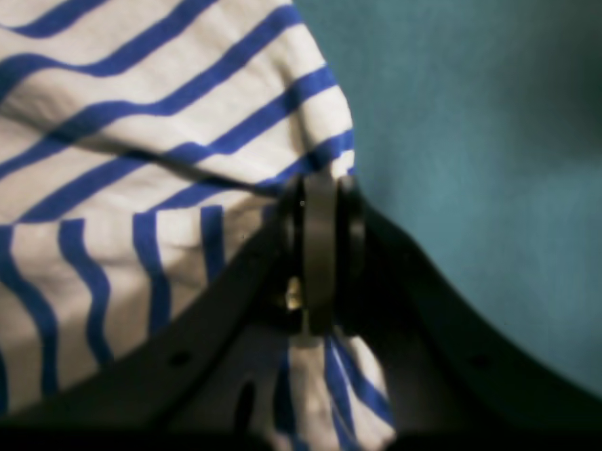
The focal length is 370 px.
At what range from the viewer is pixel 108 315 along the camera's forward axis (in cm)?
11.9

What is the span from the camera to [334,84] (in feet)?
0.352

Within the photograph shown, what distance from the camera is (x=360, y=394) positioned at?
0.364 ft

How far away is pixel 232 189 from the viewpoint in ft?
0.381

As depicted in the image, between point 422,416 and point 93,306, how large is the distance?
3.91 inches

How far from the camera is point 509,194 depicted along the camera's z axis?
11.7 centimetres

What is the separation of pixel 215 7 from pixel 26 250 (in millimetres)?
87

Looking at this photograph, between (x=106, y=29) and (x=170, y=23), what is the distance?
0.017 m

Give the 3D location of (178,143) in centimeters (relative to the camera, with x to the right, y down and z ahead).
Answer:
(-3.4, -2.3, 10.9)

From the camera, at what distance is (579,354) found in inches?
5.05

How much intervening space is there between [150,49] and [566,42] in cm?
12.6

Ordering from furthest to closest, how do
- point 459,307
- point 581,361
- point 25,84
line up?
point 581,361
point 25,84
point 459,307

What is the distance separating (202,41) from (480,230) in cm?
10.3

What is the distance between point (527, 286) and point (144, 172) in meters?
0.130

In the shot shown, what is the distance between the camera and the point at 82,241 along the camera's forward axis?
11.4 cm

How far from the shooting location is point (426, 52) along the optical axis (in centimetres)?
10.8

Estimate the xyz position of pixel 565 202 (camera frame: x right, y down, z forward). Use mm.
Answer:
(90, -8, 119)

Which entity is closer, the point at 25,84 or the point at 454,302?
the point at 454,302

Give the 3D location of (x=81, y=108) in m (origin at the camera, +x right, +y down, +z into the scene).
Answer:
(-0.058, -0.031, 0.104)

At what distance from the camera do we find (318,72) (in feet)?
0.349

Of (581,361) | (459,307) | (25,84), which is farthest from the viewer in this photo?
(581,361)

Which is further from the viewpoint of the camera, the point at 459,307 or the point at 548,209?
the point at 548,209
